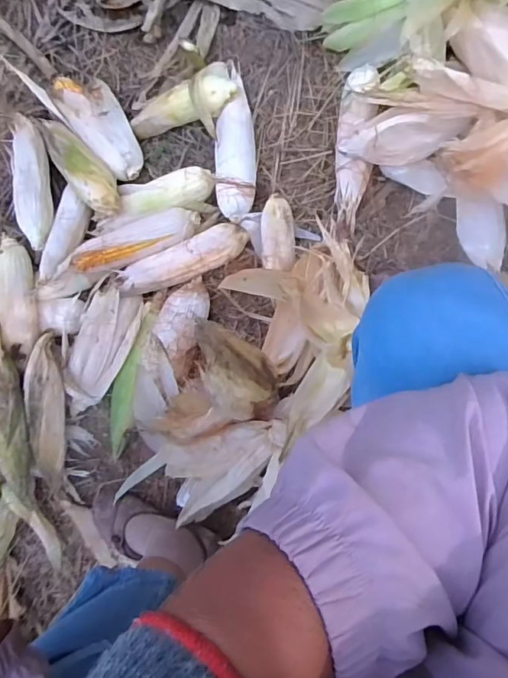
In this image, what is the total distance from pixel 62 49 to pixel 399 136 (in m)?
0.677

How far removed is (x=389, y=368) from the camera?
0.312 meters

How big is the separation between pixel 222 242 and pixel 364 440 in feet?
2.043

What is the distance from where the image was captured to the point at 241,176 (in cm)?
78.7

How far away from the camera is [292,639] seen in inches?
5.86

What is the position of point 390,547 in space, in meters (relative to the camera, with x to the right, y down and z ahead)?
(0.049, 0.075, 0.169)

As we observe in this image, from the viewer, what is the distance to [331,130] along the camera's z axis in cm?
79.8

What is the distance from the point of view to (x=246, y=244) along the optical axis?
808 millimetres

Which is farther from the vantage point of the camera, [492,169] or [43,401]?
[43,401]

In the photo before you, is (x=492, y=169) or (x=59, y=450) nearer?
(x=492, y=169)

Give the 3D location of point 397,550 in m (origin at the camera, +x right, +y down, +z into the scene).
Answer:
(0.051, 0.076, 0.169)

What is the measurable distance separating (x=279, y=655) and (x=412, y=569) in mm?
55

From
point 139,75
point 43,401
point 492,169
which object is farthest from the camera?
point 139,75

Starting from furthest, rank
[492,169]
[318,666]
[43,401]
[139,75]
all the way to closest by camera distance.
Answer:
1. [139,75]
2. [43,401]
3. [492,169]
4. [318,666]

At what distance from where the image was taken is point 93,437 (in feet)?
2.901

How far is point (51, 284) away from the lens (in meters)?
0.816

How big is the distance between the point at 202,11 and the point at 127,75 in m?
0.182

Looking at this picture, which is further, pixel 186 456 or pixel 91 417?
pixel 91 417

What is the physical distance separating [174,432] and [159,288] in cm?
24.9

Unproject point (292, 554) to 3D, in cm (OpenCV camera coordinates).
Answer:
(1.3, 7.4, 16.2)

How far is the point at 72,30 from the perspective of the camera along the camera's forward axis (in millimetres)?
929

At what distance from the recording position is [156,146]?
0.871 m

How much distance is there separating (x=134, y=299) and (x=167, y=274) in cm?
8.2
